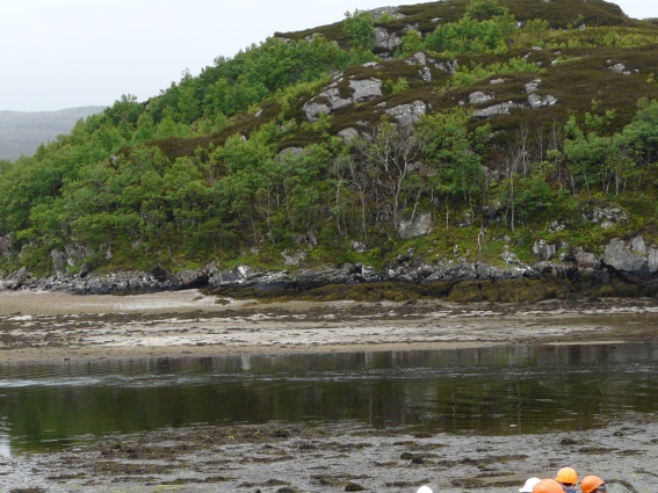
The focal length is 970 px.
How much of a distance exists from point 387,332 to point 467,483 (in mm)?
36336

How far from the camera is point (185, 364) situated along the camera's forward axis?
51.0 meters

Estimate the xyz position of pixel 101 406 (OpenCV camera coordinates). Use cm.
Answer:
(-935, 658, 3890)

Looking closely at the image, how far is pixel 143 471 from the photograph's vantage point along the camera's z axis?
2786 centimetres

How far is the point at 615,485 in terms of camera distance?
2467 cm

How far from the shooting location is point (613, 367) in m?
45.9

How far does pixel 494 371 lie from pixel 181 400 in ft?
49.3

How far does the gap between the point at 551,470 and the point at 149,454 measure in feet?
40.5

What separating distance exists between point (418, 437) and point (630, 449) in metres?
6.60

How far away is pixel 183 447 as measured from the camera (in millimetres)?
31193

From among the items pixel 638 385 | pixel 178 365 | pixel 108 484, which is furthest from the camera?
pixel 178 365

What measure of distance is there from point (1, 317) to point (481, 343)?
137ft

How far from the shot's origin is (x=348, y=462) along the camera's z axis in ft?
93.2

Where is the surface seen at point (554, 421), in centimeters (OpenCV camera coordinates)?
(773, 606, 3364)

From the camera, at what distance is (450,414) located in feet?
116

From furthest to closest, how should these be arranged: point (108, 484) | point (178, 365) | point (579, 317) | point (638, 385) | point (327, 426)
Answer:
1. point (579, 317)
2. point (178, 365)
3. point (638, 385)
4. point (327, 426)
5. point (108, 484)

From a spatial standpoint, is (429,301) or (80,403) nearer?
(80,403)

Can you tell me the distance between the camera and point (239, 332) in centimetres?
6373

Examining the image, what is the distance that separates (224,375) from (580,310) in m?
33.9

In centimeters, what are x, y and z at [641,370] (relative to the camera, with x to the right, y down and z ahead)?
(1406, 567, 4463)

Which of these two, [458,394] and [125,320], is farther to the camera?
[125,320]

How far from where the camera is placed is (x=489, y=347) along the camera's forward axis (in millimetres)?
54765

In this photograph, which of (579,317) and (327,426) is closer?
(327,426)
